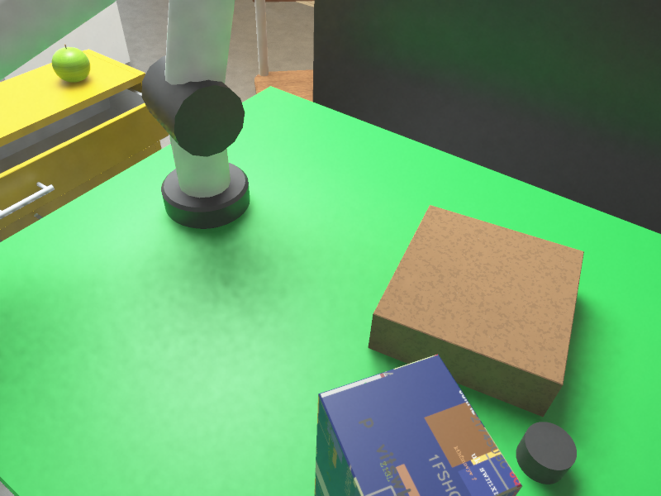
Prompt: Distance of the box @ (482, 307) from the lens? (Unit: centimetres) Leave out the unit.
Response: 52.0

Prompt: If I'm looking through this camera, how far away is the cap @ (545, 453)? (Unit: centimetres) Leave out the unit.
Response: 44.4

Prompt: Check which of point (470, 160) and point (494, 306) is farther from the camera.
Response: point (470, 160)

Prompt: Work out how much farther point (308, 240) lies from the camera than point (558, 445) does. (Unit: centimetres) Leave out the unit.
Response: 21.5

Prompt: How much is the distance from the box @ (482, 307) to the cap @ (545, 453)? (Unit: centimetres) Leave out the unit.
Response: 14.0

